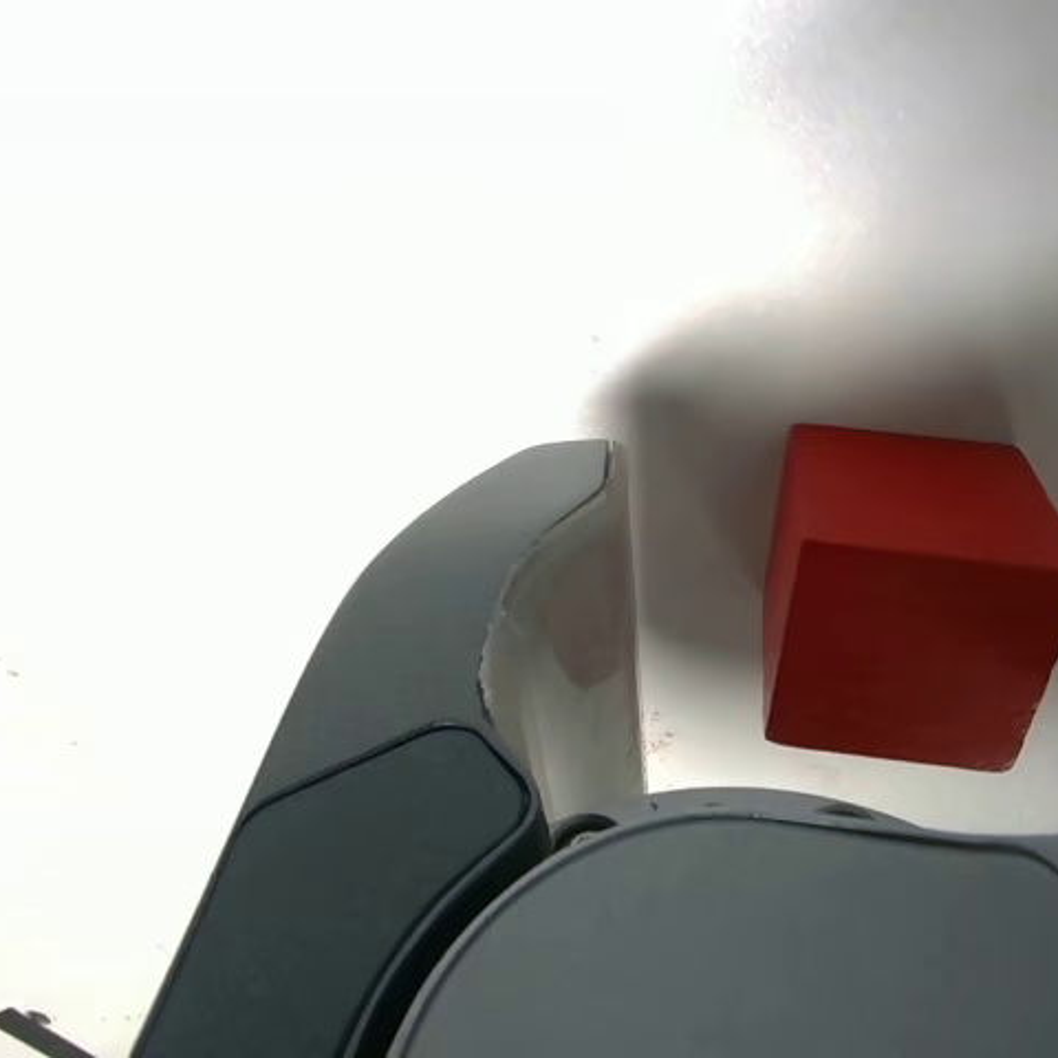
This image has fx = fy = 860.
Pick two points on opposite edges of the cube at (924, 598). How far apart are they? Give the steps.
Actual span ≈ 5.5 cm
Edge pixels: (903, 761), (945, 440)
Span in the image = √((945 − 903)² + (761 − 440)²) = 324 px
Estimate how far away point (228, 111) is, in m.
0.141
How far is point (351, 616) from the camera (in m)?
0.089
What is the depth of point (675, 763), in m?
0.204
